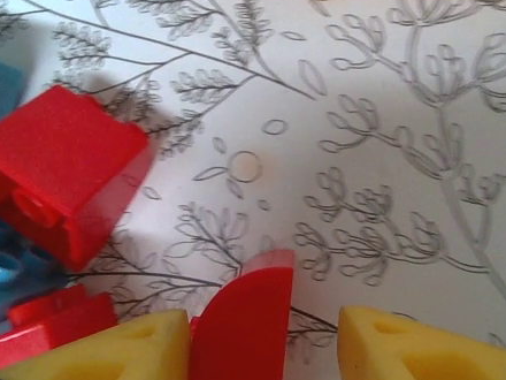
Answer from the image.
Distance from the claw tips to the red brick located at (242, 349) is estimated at 0.7 cm.
